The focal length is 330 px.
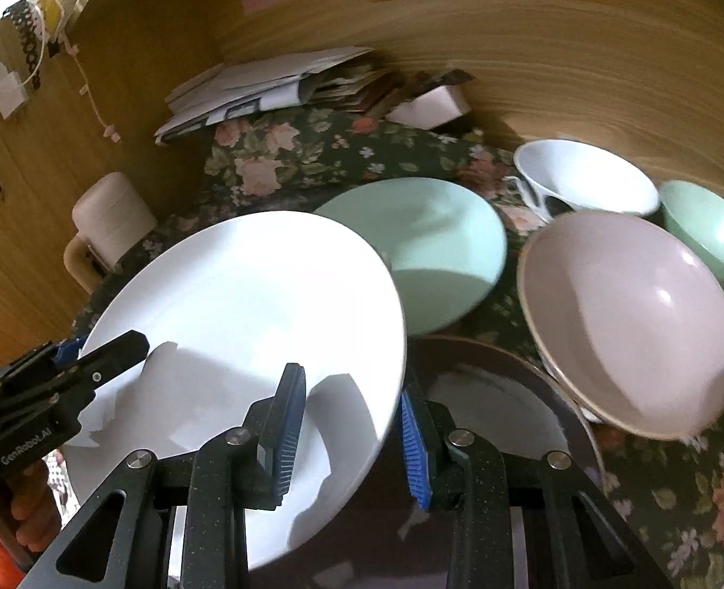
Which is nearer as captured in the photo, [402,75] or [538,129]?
[538,129]

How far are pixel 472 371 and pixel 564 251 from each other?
10.1cm

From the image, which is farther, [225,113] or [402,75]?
[402,75]

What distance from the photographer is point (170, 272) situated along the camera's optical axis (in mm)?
182

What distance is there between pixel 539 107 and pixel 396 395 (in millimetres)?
336

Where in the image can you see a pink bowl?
(632, 320)

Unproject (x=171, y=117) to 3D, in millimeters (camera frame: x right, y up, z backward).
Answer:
(-235, 222, -319)

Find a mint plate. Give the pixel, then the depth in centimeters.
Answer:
(440, 251), 26.1 centimeters

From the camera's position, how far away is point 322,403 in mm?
120

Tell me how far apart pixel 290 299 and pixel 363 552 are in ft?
0.45

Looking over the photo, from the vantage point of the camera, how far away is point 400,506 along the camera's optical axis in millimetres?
144

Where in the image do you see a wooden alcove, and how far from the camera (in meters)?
(542, 79), 0.246 meters

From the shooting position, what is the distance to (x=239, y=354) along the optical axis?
0.15m

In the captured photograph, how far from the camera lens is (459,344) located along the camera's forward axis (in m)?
0.18

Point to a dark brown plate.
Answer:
(493, 422)

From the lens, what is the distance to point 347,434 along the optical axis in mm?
106

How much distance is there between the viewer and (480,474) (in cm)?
6.3

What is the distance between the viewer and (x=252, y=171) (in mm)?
320

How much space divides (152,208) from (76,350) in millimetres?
256

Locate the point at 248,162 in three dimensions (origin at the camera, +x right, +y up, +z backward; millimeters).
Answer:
(-118, 139, -313)

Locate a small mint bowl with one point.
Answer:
[718,240]

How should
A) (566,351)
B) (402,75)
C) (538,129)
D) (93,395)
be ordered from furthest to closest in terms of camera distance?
1. (402,75)
2. (538,129)
3. (566,351)
4. (93,395)
